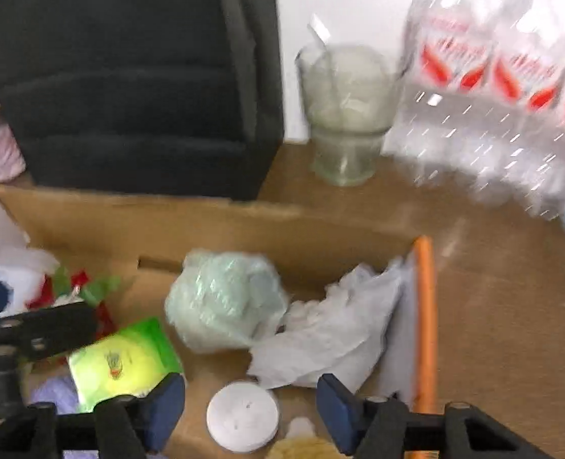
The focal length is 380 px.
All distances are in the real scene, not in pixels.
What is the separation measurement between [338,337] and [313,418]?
0.049 m

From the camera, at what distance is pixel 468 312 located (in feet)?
0.807

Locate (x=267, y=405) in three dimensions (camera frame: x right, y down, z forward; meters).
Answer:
(-0.007, 0.096, 0.191)

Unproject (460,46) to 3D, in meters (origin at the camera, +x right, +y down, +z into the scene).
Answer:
(0.130, -0.139, 0.232)

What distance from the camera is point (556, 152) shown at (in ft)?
0.891

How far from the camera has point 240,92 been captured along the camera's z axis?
0.238 meters

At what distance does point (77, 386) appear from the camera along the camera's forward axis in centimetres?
18.4

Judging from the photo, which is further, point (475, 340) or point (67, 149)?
point (67, 149)

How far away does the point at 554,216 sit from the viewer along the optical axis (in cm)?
31.5

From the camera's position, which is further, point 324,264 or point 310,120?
point 310,120

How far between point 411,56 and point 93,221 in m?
0.267

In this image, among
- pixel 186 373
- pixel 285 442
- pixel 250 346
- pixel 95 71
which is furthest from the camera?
pixel 95 71

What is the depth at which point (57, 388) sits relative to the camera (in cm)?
19.4

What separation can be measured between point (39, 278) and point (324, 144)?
0.247 m

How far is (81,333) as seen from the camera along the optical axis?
0.457 feet

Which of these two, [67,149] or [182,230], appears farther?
[67,149]

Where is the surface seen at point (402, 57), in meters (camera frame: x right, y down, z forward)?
(0.101, -0.147, 0.283)

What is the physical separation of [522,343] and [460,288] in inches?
2.52

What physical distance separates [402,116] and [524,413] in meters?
0.249

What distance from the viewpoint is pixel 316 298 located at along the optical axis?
243 millimetres

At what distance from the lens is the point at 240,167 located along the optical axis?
285mm

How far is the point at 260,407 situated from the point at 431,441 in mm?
132

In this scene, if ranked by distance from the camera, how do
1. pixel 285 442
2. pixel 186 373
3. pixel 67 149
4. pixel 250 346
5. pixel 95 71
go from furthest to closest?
pixel 67 149
pixel 95 71
pixel 186 373
pixel 250 346
pixel 285 442
